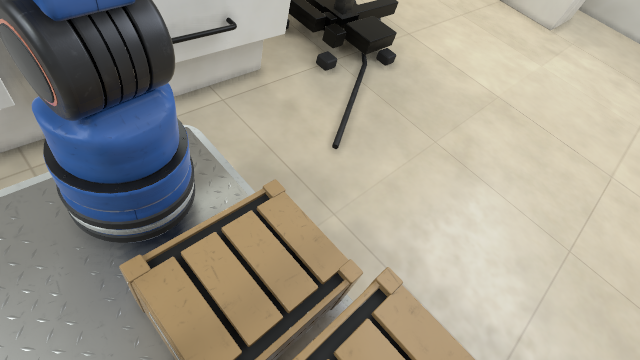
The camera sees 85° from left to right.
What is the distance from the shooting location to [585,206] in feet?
4.57

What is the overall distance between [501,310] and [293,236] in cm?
78.6

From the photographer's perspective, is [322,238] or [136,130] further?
[322,238]

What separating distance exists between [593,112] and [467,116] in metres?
0.86

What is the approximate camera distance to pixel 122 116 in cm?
44.7

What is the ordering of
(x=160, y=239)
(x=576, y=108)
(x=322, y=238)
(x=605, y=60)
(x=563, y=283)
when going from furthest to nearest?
(x=605, y=60) → (x=576, y=108) → (x=563, y=283) → (x=160, y=239) → (x=322, y=238)

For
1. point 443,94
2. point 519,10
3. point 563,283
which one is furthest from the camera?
point 519,10

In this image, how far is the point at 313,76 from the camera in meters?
1.50

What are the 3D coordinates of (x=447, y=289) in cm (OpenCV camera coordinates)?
(37.0, 31.8, 102.1)

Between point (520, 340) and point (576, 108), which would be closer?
point (520, 340)

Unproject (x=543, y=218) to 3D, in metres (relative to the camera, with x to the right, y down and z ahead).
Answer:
(0.823, 0.142, 1.296)

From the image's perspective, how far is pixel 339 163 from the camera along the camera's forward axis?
48.33 inches

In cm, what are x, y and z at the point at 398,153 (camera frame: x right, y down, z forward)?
(29.7, -10.0, 133.0)

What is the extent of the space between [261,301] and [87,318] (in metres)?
0.28

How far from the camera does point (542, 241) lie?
1224mm

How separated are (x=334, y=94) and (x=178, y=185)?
3.286ft

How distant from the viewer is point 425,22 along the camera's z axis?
2.09m

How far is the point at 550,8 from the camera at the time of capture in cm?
242.3

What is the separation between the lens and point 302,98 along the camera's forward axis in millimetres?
1397

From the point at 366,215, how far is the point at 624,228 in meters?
1.07

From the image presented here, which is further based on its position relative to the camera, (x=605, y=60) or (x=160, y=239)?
(x=605, y=60)

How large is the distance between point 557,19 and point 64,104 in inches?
117.28

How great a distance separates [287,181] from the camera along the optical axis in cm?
112.7
